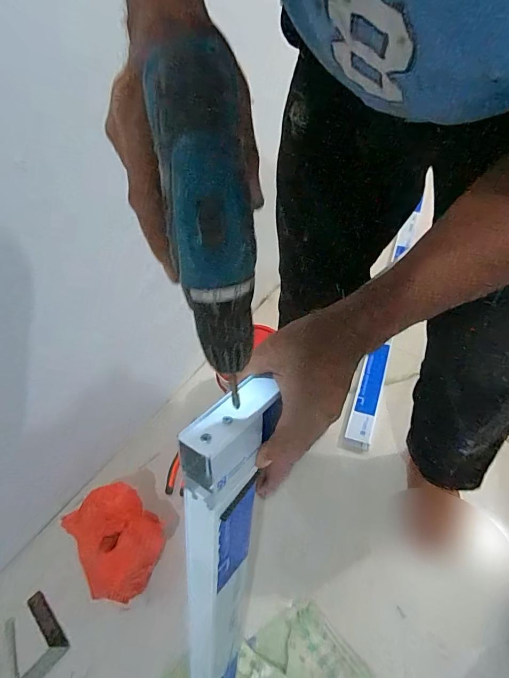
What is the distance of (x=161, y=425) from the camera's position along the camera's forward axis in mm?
1039

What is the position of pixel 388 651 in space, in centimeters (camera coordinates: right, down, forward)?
(23.3, 54.5, 66.5)

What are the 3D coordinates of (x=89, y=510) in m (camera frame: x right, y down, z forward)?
(-0.329, 0.342, 0.761)

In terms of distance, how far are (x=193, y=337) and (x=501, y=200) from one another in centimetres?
80.2

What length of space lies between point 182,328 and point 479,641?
2.836 ft

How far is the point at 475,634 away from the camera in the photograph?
2.237 feet

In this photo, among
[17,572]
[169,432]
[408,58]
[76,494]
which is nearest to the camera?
[408,58]

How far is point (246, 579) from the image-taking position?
2.421 feet

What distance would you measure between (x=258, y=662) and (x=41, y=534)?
523mm

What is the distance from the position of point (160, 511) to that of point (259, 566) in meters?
0.253

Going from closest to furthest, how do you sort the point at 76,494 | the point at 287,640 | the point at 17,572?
the point at 287,640
the point at 17,572
the point at 76,494

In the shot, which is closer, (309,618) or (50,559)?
(309,618)

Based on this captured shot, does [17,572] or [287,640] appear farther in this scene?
[17,572]

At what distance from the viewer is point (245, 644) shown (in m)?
0.671

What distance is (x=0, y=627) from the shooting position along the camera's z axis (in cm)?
73.1

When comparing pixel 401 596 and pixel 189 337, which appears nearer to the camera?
pixel 401 596

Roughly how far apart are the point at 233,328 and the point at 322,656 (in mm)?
703

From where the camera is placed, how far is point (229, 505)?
0.319m

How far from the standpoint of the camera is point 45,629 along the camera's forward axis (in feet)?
2.405

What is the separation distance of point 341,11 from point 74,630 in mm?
989

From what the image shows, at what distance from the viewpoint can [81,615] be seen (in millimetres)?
749

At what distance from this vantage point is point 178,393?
1.058 meters

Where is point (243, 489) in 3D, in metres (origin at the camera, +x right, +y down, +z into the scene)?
(-0.010, 0.130, 0.331)
